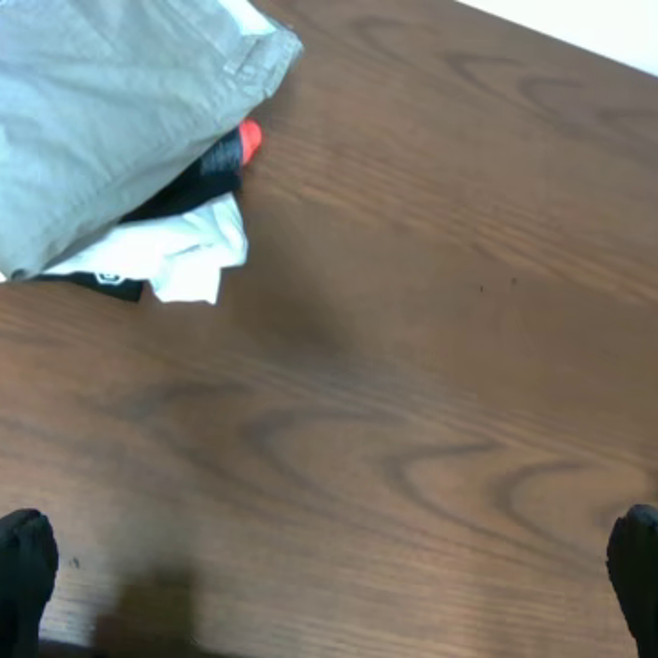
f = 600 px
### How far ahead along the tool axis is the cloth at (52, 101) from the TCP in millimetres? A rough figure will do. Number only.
285

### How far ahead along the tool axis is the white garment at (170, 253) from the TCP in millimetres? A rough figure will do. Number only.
348

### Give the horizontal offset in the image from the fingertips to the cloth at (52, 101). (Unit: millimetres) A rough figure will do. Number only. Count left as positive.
+160

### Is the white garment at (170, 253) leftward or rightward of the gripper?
left

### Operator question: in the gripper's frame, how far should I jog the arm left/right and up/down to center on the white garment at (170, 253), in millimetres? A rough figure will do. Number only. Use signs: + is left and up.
+122, -70

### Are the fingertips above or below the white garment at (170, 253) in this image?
below

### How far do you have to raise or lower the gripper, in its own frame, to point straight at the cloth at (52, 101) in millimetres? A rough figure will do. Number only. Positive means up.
+41

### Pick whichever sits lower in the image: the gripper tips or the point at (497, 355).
the gripper tips

